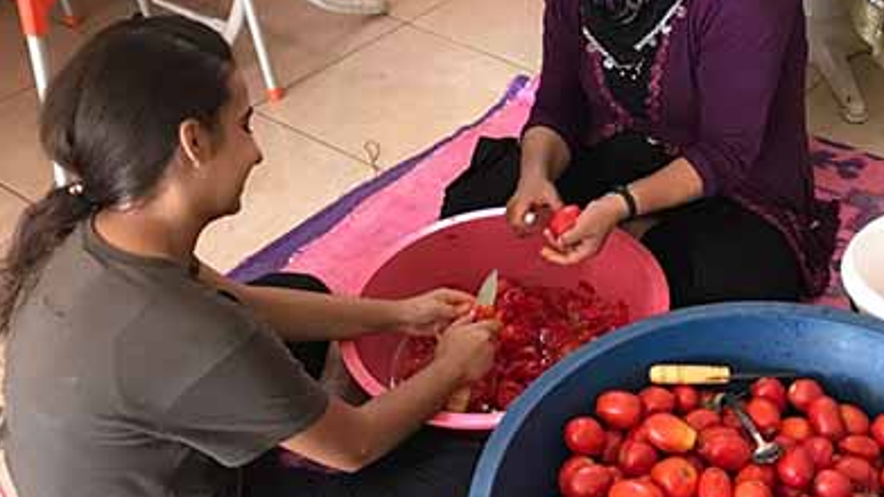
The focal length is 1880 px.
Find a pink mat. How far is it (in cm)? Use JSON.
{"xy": [437, 166], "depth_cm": 394.8}
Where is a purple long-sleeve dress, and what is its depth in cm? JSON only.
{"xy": [708, 84], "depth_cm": 323.6}
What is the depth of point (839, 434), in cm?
282.0
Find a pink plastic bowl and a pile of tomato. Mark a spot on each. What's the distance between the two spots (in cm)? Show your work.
Pink plastic bowl: pixel (471, 267), depth ≈ 338.6 cm
Pile of tomato: pixel (525, 337), depth ≈ 323.8 cm
Offset in the image plane ≈ 15.6 cm
Depth offset = 338.6 - 323.8 = 14.8 cm
Distance = √(offset in the image plane² + depth offset²) = √(15.6² + 14.8²) = 21.5 cm
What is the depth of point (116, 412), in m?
2.526
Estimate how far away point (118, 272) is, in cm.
251.4
